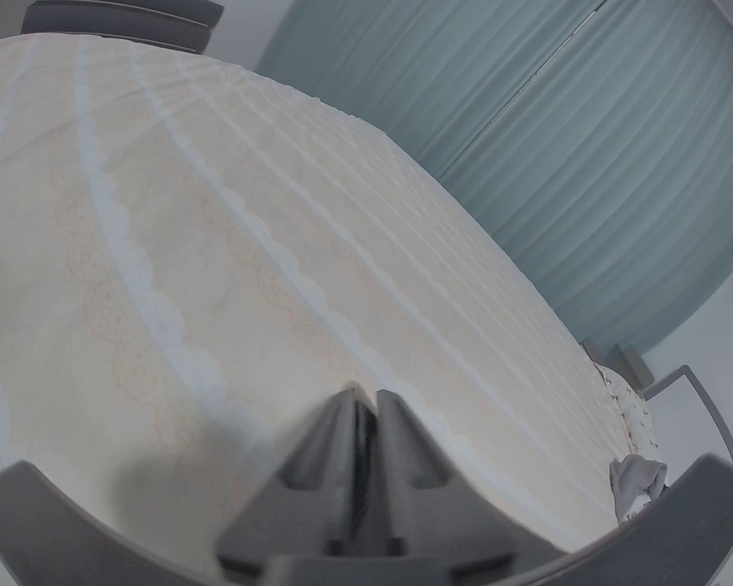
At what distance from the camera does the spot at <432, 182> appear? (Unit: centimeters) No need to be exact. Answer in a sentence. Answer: From the lens, the spot at <432, 182> is about 84 cm away.
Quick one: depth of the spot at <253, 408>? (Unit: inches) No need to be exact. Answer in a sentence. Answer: From the viewpoint of this photo, the spot at <253, 408> is 3 in away.
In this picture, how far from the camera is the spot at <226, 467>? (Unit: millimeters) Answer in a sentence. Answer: Looking through the camera, the spot at <226, 467> is about 70 mm away.
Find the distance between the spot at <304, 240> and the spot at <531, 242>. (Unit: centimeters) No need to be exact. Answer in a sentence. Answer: Going straight from the spot at <304, 240> to the spot at <531, 242> covers 135 cm.
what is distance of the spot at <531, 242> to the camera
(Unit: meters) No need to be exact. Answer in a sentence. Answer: In camera coordinates, the spot at <531, 242> has a depth of 1.14 m.
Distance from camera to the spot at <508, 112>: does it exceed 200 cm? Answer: Nope
